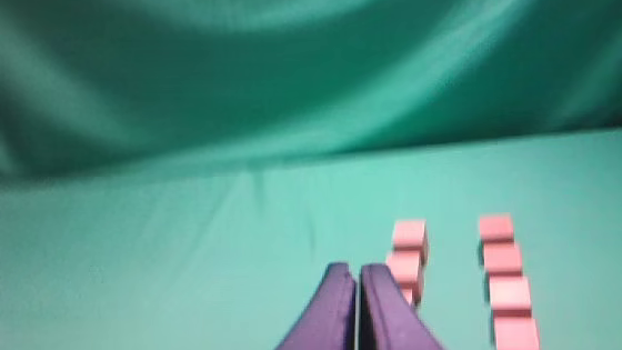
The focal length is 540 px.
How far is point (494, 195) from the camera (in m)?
0.592
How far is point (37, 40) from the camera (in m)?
0.784
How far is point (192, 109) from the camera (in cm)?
80.5
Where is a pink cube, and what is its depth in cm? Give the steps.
Pixel: (411, 231)
Edges: (392, 242), (428, 242)
Size in the image = 428 - 392 = 36 px
Physical size ~ 3.4 cm
Depth = focal length * physical size / size in the image = 540 * 3.4 / 36 = 51.0 cm
